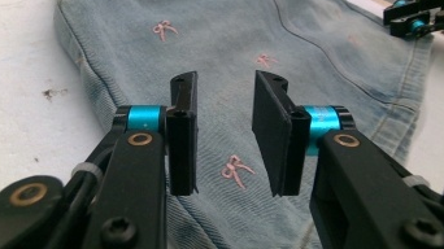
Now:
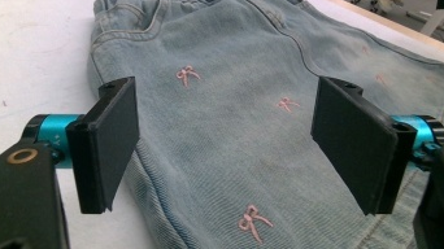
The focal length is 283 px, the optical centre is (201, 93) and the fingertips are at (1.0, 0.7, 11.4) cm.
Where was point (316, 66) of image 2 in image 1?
[292, 25]
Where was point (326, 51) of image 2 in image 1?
[302, 11]
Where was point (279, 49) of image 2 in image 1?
[257, 7]
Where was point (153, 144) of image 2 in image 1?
[132, 97]
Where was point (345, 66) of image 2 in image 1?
[320, 27]
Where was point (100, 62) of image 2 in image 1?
[69, 13]
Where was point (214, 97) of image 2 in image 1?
[193, 52]
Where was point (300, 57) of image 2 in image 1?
[277, 16]
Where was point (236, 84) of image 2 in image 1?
[215, 40]
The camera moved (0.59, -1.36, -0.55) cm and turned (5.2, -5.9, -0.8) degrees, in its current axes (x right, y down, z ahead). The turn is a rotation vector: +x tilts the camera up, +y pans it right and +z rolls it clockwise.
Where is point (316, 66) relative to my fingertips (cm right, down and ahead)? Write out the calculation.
In image 1: (292, 25)
Lens distortion: small
Without the rotation = (292, 25) rotated by (-5.2, 5.9, 0.8) degrees = (324, 51)
Shift in y = 51 - 66 = -15 px
Pixels from centre = 51 - 93 = -42 px
Depth = (focal length * move down - pixels from centre * move ahead) / shift = (283 * (-1.36) - (-42) * (-0.55)) / (-15) = (-384.88 - 23.1) / (-15) = -407.98 / (-15) = 27.2 cm
Right of the camera = (x - centre x) * depth / focal length = (316 - 201) * 27.2 / 283 = 11.1 cm
Down from the camera = (y - centre y) * depth / focal length = (66 - 93) * 27.2 / 283 = -2.6 cm
Offset = (right, down, depth) - fingertips = (11.1, -2.6, 27.2) - (1.0, 0.7, 11.4) = (10.1, -3.3, 15.8) cm
Would closing now pinch that exact spot? no
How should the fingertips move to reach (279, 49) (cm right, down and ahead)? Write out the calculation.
In image 1: (257, 7)
Lens distortion: small, but the point shifts too little to triangulate reliably
Depth by eye ≈ 25.6 cm
Right of the camera = (x - centre x) * depth / focal length = (279 - 201) * 25.6 / 283 = 7.1 cm
Down from the camera = (y - centre y) * depth / focal length = (49 - 93) * 25.6 / 283 = -4.0 cm
Offset = (right, down, depth) - fingertips = (7.1, -4.0, 25.6) - (1.0, 0.7, 11.4) = (6.1, -4.7, 14.2) cm
Would closing now pinch that exact spot? no
